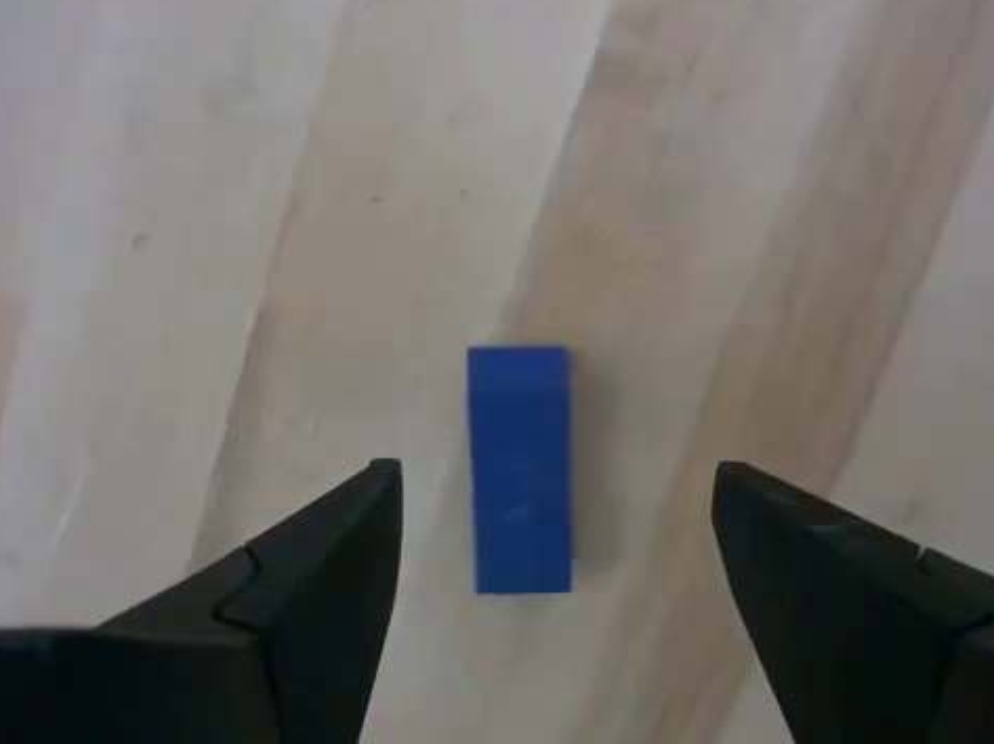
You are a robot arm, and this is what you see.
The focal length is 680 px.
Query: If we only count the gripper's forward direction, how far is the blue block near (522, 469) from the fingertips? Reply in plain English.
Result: Looking down the gripper's axis, the fingertips are behind the blue block near (522, 469) by 3.1 cm.
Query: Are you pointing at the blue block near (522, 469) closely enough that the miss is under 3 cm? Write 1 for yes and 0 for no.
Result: 1
